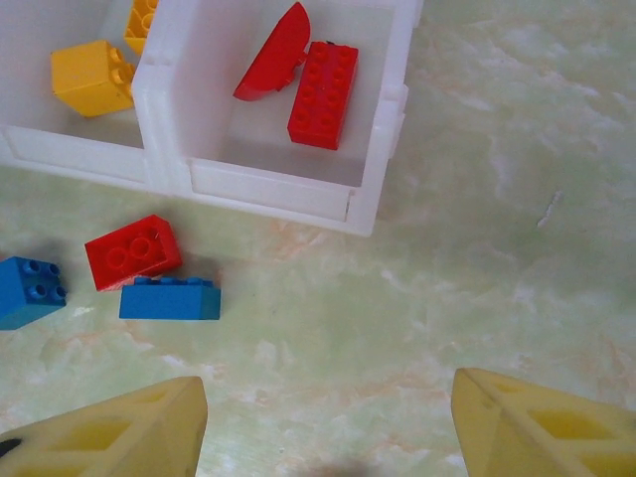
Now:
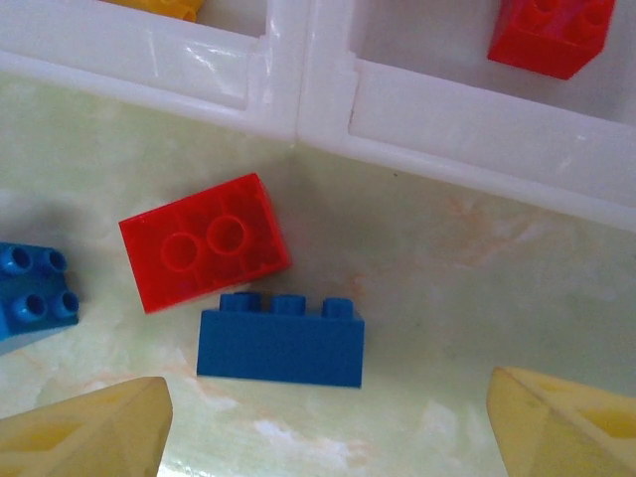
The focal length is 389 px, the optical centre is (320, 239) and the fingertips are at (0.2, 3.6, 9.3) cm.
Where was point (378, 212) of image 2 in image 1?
[231, 232]
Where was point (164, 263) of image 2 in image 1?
[108, 264]
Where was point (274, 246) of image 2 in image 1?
[163, 252]
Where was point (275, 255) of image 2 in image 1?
[163, 256]
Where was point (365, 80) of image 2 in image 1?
[194, 167]
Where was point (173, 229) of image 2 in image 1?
[112, 246]
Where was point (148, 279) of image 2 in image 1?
[99, 273]
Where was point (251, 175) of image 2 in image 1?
[152, 215]
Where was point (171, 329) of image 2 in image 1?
[117, 305]
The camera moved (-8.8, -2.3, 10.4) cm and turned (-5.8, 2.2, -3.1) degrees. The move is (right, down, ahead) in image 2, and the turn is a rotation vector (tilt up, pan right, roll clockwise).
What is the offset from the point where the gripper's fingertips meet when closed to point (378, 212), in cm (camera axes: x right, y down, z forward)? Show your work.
Match in image 1: (231, 232)
Lens distortion: small
With the camera's turn undone = (231, 232) rotated by (5.8, -2.2, 3.1) degrees = (216, 187)
Disparity in x = 216 - 378 = -162 px
Pixels from centre = 216 - 320 = -104 px
Depth = (focal length × move right - pixels from centre × move ahead) / disparity = (389 × (-8.8) - (-104) × 10.4) / (-162) = (-3423.2 - (-1081.6)) / (-162) = -2341.6 / (-162) = 14.5 cm
Right of the camera = (x - centre x) × depth / focal length = (378 - 320) × 14.5 / 389 = 2.2 cm
Down from the camera = (y - centre y) × depth / focal length = (212 - 239) × 14.5 / 389 = -1.0 cm
Offset = (right, down, depth) - fingertips = (2.2, -1.0, 14.5) - (0.2, 3.6, 9.3) = (2.0, -4.6, 5.2) cm
Would the fingertips close on that exact spot? no
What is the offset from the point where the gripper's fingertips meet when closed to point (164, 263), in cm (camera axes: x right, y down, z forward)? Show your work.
Match in image 1: (108, 264)
Lens distortion: small
With the camera's turn undone = (108, 264) rotated by (5.8, -2.2, 3.1) degrees = (88, 213)
Disparity in x = 88 - 164 = -76 px
Pixels from centre = 88 - 320 = -232 px
Depth = (focal length × move right - pixels from centre × move ahead) / disparity = (389 × (-8.8) - (-232) × 10.4) / (-76) = (-3423.2 - (-2412.8)) / (-76) = -1010.4 / (-76) = 13.3 cm
Right of the camera = (x - centre x) × depth / focal length = (164 - 320) × 13.3 / 389 = -5.3 cm
Down from the camera = (y - centre y) × depth / focal length = (263 - 239) × 13.3 / 389 = 0.8 cm
Offset = (right, down, depth) - fingertips = (-5.3, 0.8, 13.3) - (0.2, 3.6, 9.3) = (-5.5, -2.8, 4.0) cm
Would the fingertips close on that exact spot? no
